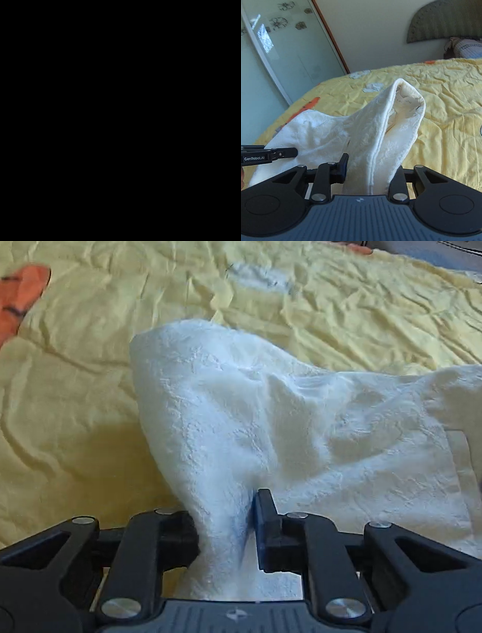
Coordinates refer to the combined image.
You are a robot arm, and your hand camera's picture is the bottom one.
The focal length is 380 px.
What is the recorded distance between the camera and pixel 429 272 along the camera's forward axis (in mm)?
531

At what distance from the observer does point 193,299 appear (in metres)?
0.326

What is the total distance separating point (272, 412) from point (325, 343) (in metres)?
0.164

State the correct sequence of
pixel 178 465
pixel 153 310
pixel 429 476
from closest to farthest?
pixel 178 465 → pixel 429 476 → pixel 153 310

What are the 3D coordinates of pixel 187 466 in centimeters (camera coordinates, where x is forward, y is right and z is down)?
(12.9, -1.8, 1.0)

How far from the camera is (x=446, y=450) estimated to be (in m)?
0.188

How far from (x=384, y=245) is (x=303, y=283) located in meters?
0.555

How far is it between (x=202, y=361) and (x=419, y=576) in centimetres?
13.0

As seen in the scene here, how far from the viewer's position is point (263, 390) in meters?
0.180

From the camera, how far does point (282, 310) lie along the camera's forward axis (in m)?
0.337

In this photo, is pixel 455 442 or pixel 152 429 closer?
pixel 152 429

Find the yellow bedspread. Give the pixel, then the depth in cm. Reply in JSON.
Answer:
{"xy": [9, 423], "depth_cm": 20.0}

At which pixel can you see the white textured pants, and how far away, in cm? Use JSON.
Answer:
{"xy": [291, 423], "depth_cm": 18.1}

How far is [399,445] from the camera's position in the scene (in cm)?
19.2

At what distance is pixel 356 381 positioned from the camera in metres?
0.216

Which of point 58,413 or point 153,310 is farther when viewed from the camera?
point 153,310

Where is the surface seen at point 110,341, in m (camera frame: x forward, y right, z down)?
(0.267, -0.097, -0.070)

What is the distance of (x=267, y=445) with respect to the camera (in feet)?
0.552

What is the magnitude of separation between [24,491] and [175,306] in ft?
0.677
